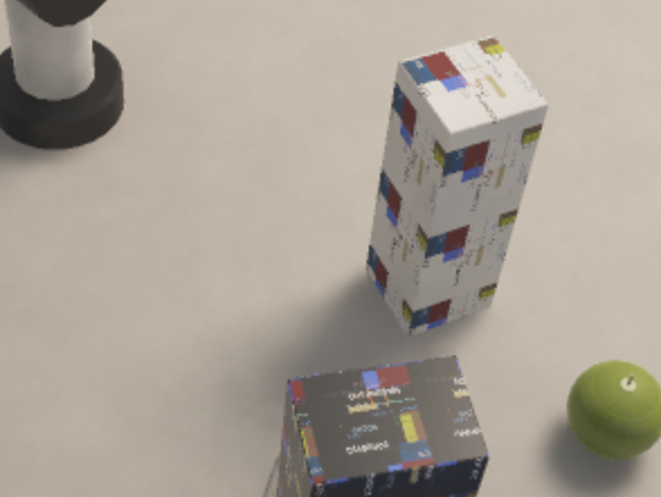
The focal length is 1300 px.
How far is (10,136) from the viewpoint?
0.973 meters

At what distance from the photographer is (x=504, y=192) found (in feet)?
2.649

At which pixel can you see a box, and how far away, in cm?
[453, 181], 77.3 cm

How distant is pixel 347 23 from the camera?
109.0 centimetres

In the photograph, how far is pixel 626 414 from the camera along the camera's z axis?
80.0 cm
